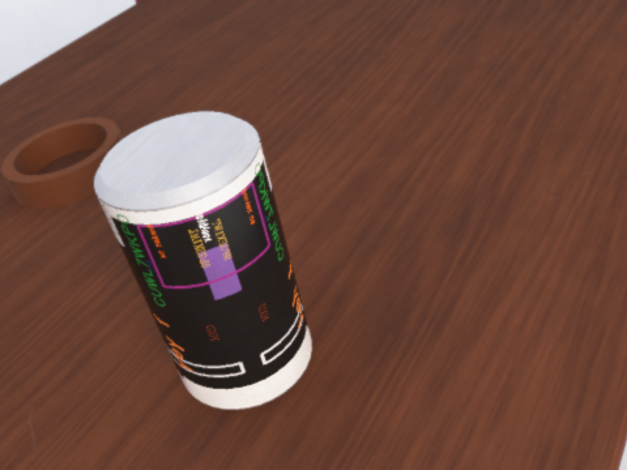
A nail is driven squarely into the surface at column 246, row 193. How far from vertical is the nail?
90°
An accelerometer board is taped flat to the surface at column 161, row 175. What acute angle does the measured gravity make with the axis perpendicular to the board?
0°
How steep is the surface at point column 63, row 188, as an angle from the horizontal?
90°
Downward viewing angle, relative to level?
38°
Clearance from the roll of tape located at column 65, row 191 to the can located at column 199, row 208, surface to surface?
191 millimetres
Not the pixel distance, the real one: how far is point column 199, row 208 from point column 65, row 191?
278 millimetres
